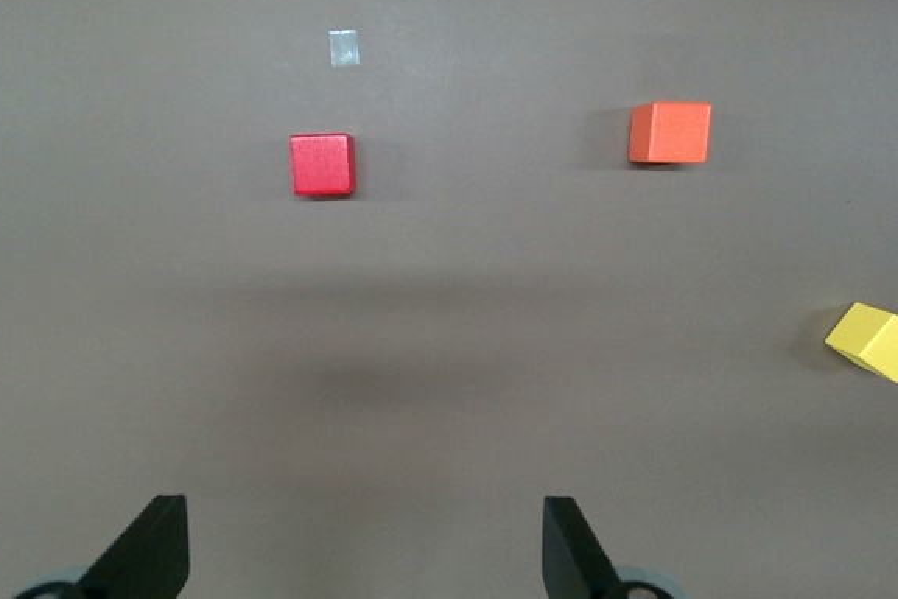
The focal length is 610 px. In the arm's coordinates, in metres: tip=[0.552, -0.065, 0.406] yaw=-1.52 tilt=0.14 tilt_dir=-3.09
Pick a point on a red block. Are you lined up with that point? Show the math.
Red block: at (322, 157)
Going straight down, the gripper lands at: (393, 249)
Gap right in the picture ~ -0.056 m
Gap up in the picture ~ 0.086 m
Picture right, in the arm's axes = (cos(yaw), sin(yaw)) = (cos(-1.52), sin(-1.52)) = (0.051, -0.999)
Picture up, in the arm's axes = (-sin(yaw), cos(yaw)) = (0.999, 0.051)
Move = gap right * picture right + gap up * picture up = -0.056 * (0.051, -0.999) + 0.086 * (0.999, 0.051) = (0.083, 0.060) m
Goal = tip + move = (0.552, -0.065) + (0.083, 0.060) = (0.635, -0.005) m
Length of the move = sqrt(0.083**2 + 0.060**2) = 0.102 m
Lined up (within 0.02 m)? 0.102 >= 0.02, so no
